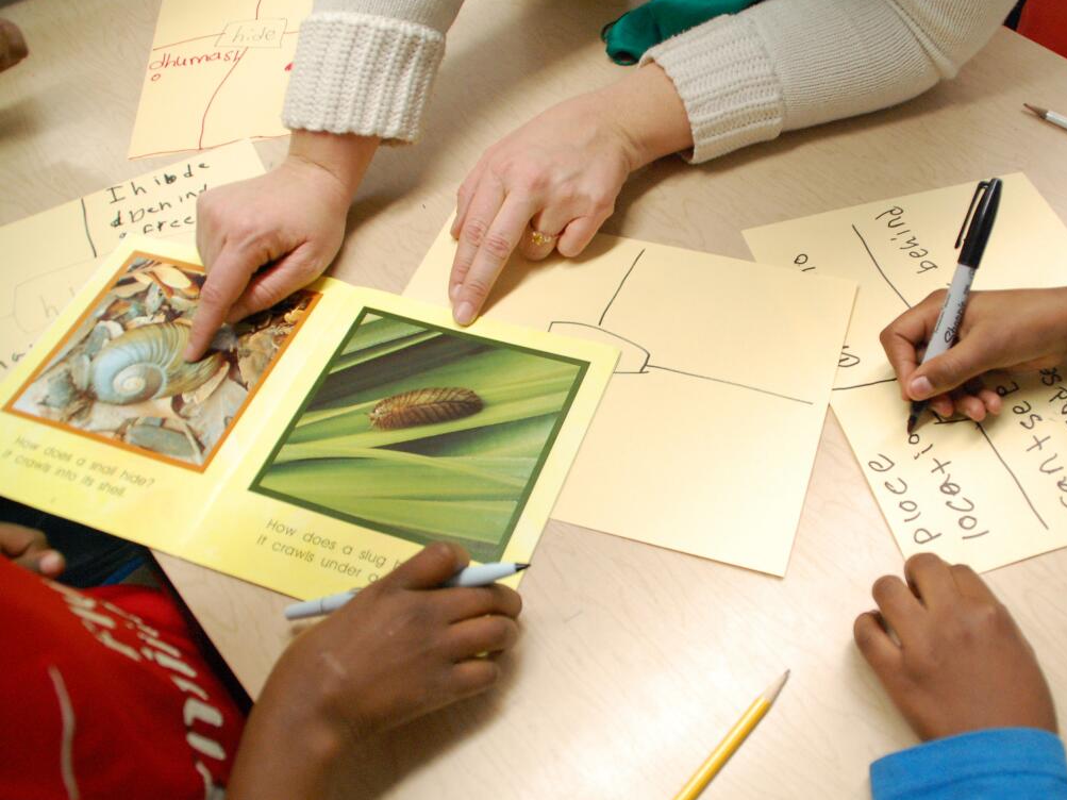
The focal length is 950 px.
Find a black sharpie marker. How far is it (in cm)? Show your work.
Position in the image: (962, 277)
Opposite edges: (911, 432), (995, 177)
Size in pixels = √((995 − 911)² + (432 − 177)²) = 268 px
Real size ≈ 13.6 cm
Distance = focal length × real size / size in pixels = 950 × 13.6 / 268 = 48.2 cm
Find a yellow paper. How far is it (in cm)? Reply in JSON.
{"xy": [1039, 419], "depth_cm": 49.3}
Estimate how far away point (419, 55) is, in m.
0.60
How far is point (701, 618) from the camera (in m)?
0.44
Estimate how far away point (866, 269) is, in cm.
55.3
